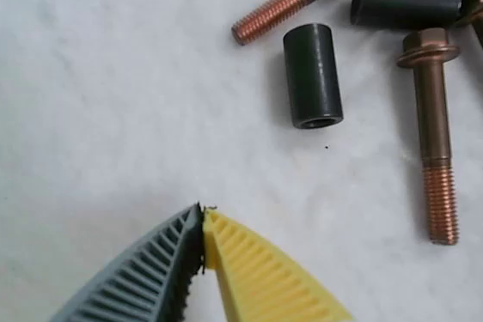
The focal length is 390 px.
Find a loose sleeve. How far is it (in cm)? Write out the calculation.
Position in the image: (314, 75)
Edge pixels: (304, 25), (318, 127)
Span in the image = sqrt((318 - 304)**2 + (127 - 25)**2) = 103 px
Real span ~ 3.7 cm
Distance = focal length * real span / span in the image = 390 * 3.7 / 103 = 14.0 cm
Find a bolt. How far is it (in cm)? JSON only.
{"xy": [433, 130], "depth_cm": 13.7}
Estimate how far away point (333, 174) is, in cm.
14.5
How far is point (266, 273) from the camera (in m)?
0.094
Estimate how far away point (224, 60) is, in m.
0.158
